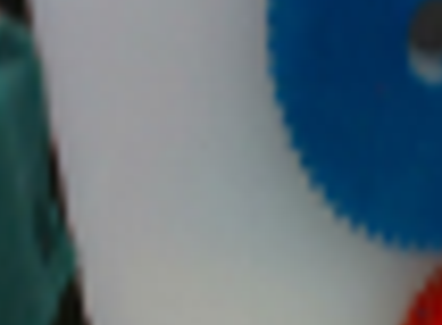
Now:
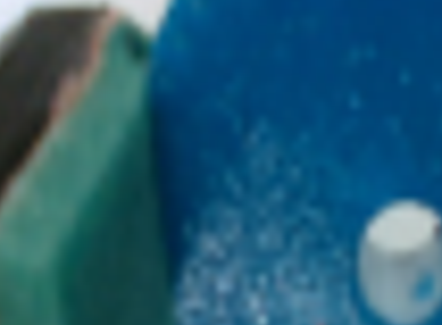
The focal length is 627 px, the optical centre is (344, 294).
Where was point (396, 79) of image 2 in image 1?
out of view
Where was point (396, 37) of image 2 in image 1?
out of view
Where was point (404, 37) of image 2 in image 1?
out of view
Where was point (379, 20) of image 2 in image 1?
out of view
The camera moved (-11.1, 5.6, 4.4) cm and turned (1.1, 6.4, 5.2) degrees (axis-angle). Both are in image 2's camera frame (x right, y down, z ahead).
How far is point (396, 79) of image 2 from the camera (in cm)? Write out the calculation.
Match in image 1: out of view, so can't triangulate
Estimated depth ≈ 8.6 cm
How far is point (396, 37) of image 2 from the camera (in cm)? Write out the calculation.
Match in image 1: out of view, so can't triangulate
Estimated depth ≈ 8.3 cm
